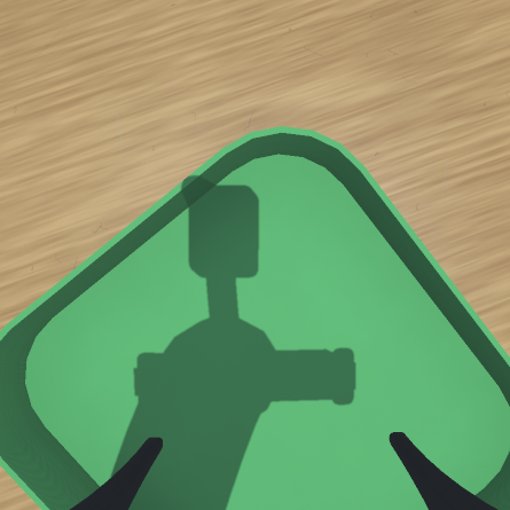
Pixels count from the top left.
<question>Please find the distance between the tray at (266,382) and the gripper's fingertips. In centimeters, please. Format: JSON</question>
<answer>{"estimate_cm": 7.1}</answer>
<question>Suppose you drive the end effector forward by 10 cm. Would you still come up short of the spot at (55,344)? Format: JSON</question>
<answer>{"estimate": false}</answer>
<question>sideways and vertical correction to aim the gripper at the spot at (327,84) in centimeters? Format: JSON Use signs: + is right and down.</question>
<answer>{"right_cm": 2.7, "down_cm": -16.3}</answer>
